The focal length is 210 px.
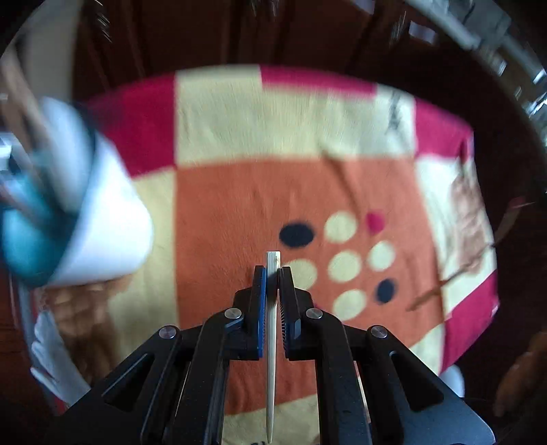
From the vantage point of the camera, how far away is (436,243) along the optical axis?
237 millimetres

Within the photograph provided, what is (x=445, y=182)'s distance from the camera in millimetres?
279

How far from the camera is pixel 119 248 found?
0.412ft

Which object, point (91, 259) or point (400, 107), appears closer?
point (91, 259)

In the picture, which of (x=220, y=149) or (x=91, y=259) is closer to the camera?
(x=91, y=259)

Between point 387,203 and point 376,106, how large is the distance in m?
0.136

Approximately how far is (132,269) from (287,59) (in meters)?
0.676

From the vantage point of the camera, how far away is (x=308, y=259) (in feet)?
0.662

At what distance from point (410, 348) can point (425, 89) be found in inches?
38.10

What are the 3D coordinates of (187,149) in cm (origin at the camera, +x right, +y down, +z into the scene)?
(-8.9, -7.9, 20.4)

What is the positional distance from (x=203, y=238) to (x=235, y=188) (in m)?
0.059

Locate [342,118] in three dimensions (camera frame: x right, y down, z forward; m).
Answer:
(0.090, -0.132, 0.232)

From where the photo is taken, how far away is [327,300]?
0.193m

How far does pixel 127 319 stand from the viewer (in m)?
0.154

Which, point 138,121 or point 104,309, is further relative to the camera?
point 138,121

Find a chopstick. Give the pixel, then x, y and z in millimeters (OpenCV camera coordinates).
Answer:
(272, 342), at (1, 77, 121)

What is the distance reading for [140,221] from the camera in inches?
6.14

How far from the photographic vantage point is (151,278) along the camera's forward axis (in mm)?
171
